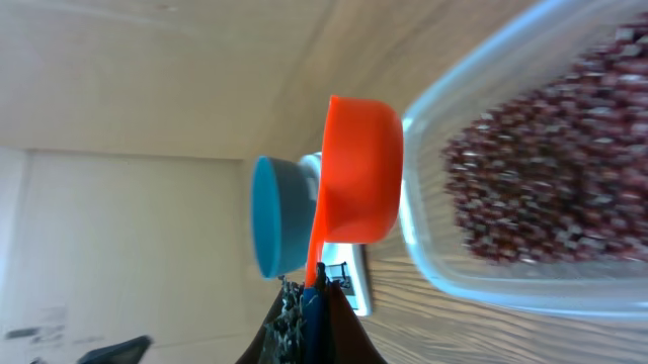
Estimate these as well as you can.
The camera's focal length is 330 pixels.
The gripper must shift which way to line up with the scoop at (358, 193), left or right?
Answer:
right
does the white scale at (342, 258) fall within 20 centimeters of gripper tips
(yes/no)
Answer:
no
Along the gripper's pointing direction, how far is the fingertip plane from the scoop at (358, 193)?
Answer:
32 millimeters
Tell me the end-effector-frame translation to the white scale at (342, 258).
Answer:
right by 24 millimeters, down by 185 millimeters and forward by 258 millimeters
